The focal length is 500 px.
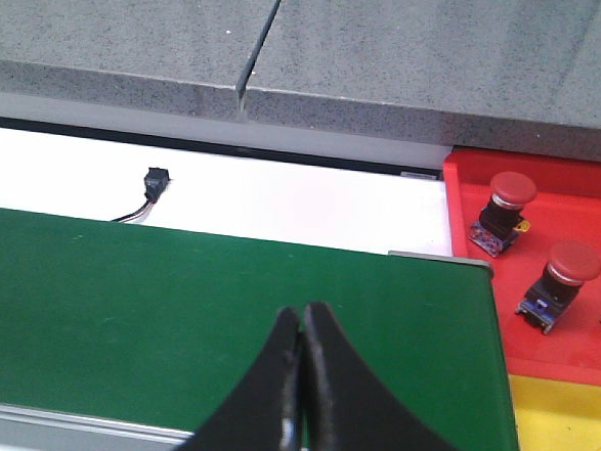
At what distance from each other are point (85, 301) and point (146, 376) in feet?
0.245

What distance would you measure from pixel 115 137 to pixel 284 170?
198mm

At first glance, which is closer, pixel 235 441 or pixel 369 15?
pixel 235 441

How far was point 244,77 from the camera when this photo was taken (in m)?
0.500

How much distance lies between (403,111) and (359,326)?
23.2cm

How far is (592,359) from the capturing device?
15.99 inches

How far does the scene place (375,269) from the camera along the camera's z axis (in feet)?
1.232

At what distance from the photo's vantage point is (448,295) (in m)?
0.363

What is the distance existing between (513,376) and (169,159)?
39.5 cm

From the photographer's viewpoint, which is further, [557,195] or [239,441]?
[557,195]

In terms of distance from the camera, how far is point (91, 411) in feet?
0.982

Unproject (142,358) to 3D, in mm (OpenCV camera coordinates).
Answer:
(-99, 84, 322)

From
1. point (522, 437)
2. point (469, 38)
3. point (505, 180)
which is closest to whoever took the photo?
point (522, 437)

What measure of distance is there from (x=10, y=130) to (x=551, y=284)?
575 millimetres

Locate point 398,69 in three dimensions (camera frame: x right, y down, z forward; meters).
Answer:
(0.102, -0.163, 0.522)

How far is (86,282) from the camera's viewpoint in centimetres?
35.7

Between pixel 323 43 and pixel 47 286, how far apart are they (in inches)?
14.71

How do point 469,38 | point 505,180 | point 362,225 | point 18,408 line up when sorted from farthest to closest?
point 469,38 → point 362,225 → point 505,180 → point 18,408

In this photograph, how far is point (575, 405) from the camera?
0.371 m

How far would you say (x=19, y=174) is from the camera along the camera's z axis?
528 mm

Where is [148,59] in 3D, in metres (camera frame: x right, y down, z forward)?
(-0.155, -0.170, 0.513)

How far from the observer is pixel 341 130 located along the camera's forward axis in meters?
0.508

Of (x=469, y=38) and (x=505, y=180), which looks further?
(x=469, y=38)
